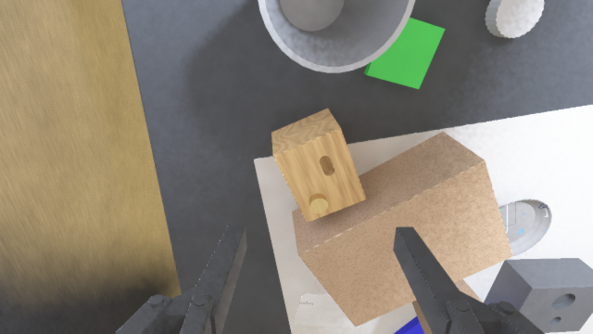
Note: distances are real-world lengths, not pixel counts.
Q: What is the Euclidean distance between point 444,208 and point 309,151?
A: 11 centimetres.
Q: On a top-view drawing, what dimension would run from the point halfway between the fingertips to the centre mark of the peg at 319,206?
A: 3 centimetres.
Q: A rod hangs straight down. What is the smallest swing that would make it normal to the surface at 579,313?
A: 0°.
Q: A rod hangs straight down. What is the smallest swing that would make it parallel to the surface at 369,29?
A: 8°.
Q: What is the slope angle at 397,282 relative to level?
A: 0°.
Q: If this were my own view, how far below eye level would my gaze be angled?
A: 62°.
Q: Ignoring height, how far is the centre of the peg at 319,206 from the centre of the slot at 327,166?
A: 3 centimetres.
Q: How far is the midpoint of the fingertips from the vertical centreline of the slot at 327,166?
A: 2 centimetres.
